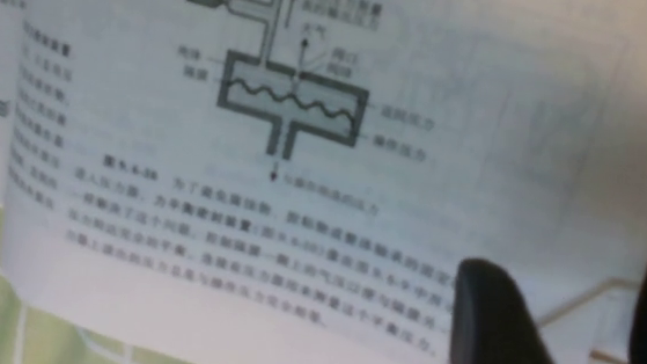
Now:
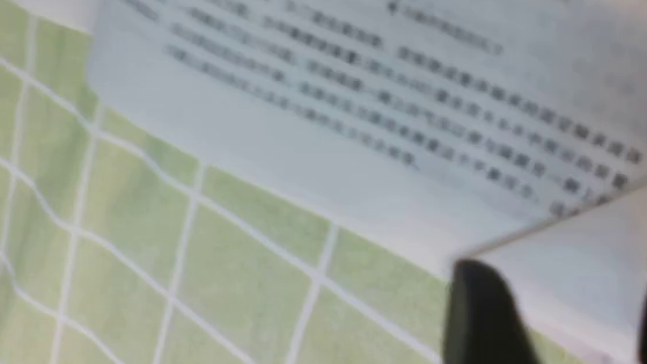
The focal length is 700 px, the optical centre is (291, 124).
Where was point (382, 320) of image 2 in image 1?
out of view
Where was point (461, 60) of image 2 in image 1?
[344, 221]
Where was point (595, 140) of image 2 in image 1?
hidden
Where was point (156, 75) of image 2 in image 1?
[61, 259]
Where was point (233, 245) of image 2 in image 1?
out of view
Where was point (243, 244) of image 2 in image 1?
out of view
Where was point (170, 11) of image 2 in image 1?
[64, 197]
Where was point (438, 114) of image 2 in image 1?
[333, 272]
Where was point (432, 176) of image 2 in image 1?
[336, 333]
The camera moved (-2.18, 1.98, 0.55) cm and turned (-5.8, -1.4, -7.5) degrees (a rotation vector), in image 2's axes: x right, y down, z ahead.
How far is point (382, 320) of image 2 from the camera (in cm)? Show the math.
Same point in image 1: out of view, so can't triangulate
Estimated depth ≈ 18.5 cm
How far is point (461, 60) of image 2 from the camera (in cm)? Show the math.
Same point in image 1: (344, 221)
Lens distortion: small
With the camera's turn undone = (344, 221) rotated by (5.8, 1.4, 7.5) degrees = (352, 157)
Parallax in x = 352 − 461 = -109 px
Pixels from centre = 352 − 291 = 61 px
Depth = (focal length × move right − pixels from centre × move ahead) ÷ parallax = (700 × (-2.18) − 61 × 0.55) ÷ (-109) = (-1526 − 33.55) ÷ (-109) = -1559.55 ÷ (-109) = 14.3 cm
